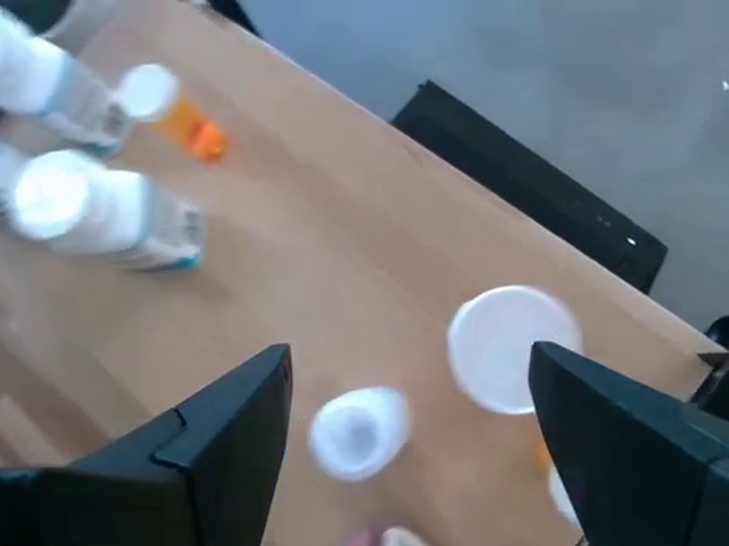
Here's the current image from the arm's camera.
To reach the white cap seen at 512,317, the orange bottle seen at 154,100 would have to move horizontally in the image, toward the right.
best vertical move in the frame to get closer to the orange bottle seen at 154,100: up
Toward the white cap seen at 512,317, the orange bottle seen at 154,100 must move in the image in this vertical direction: down.
